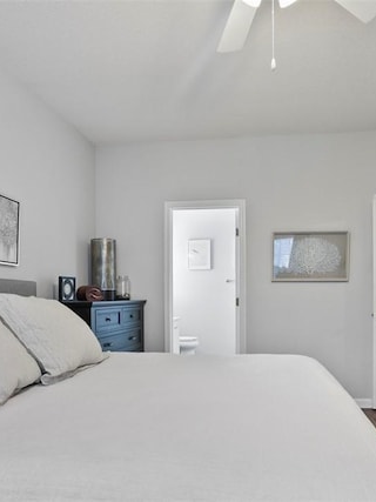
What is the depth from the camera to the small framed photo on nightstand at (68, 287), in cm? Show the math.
Edges: (67, 276), (67, 301)
Physical size across the view ≈ 20.4 cm
Size in pixels = 301 − 276 = 25 px
Focal length ≈ 400 px
Depth = focal length × physical size ÷ size in pixels = 400 × 20.4 ÷ 25 = 326.4 cm
